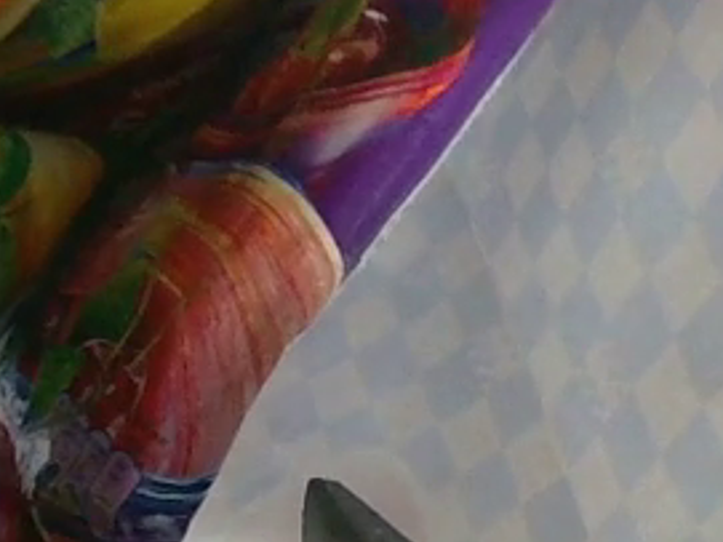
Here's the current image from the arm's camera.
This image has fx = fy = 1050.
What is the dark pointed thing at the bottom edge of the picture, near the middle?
Probably your gripper's fingertip

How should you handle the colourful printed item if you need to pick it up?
Grip it gently by an edge so it doesn't crease or tear.

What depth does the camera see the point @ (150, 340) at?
roughly 13.8 centimeters

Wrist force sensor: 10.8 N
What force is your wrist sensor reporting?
10.8 N

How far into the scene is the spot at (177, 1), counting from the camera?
roughly 16.3 centimeters

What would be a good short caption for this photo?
Colourful printed item on a diamond-patterned surface

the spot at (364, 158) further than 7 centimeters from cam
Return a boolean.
true

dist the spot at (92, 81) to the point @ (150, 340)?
roughly 5.0 centimeters

